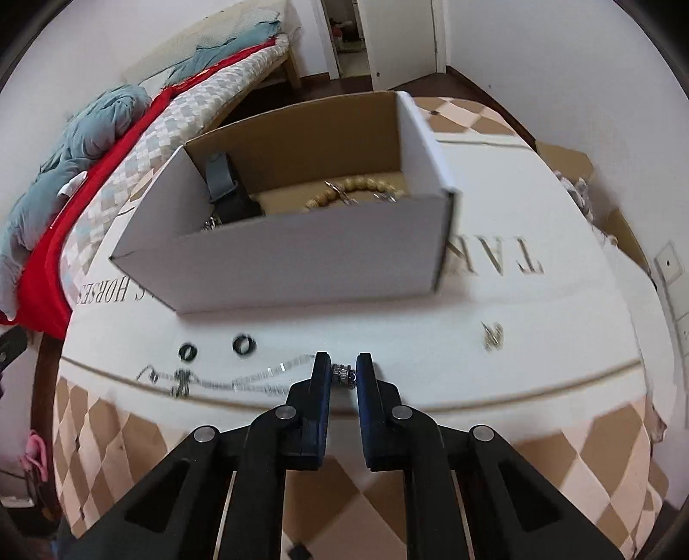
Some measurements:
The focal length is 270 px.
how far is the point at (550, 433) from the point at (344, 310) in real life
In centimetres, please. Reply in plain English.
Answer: Roughly 13.7 centimetres.
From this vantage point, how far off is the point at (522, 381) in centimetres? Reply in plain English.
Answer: I'd say 11.0 centimetres.
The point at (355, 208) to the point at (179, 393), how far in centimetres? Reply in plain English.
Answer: Roughly 15.3 centimetres in a straight line.
